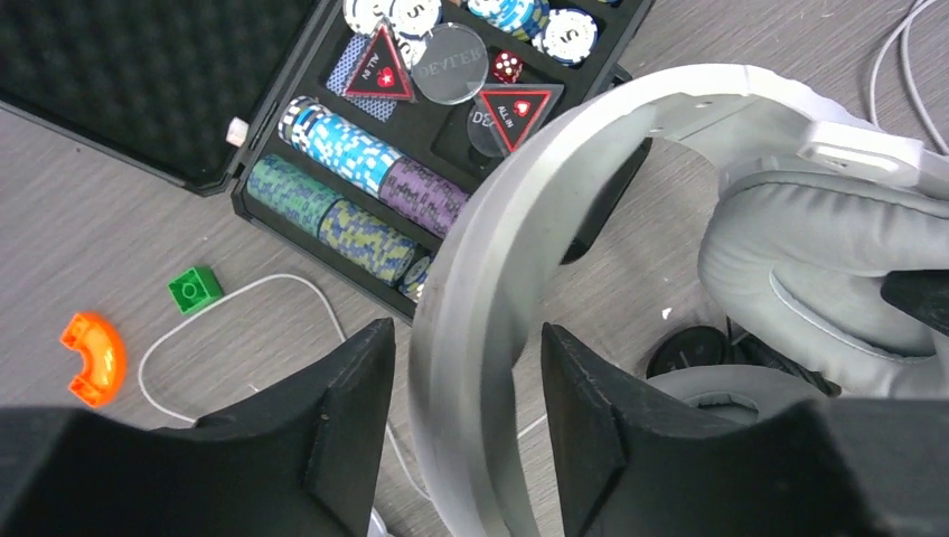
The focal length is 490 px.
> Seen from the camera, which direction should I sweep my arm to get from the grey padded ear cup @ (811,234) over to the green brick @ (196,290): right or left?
left
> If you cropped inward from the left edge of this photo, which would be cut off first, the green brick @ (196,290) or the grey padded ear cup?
the green brick
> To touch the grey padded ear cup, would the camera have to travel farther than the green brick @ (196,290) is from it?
no
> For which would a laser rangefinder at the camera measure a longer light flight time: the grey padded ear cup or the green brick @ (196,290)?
the green brick
